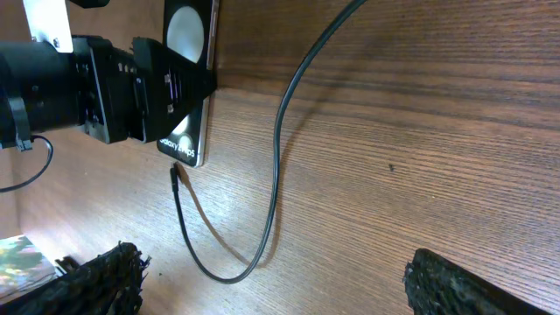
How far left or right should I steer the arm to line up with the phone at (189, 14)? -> 82 mm to the left
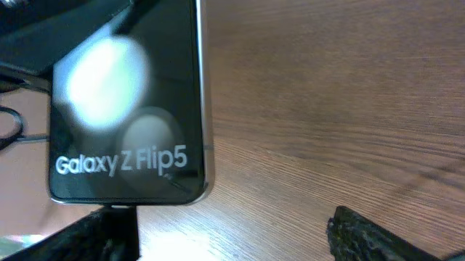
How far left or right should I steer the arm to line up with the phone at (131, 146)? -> 33 mm to the left
